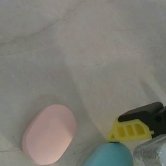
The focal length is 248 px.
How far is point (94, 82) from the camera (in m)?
0.30
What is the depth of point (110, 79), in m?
0.32
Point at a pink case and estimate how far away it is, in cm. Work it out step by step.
Location: (49, 133)
Endpoints: (31, 159), (68, 108)
Size in pixels = √((68 - 31)² + (159 - 108)²) = 63 px
Physical size ≈ 5.9 cm
Distance = focal length · physical size / size in pixels = 248 · 5.9 / 63 = 23.2 cm
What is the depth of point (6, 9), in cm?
29.0
